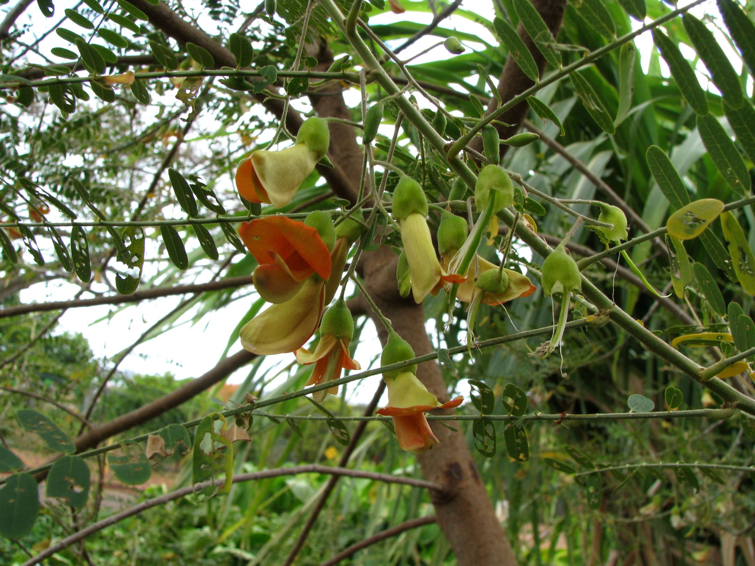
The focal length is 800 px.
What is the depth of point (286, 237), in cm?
20.7
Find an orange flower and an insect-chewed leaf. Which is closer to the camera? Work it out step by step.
Orange flower: pixel (284, 255), depth ≈ 21.3 cm
Insect-chewed leaf: pixel (211, 457), depth ≈ 25.7 cm
Compare the depths: 21.3 < 25.7
Closer to the camera: orange flower
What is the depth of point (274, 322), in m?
0.226
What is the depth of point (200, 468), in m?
0.253
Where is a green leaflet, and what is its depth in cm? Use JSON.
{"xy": [724, 154], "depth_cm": 23.6}
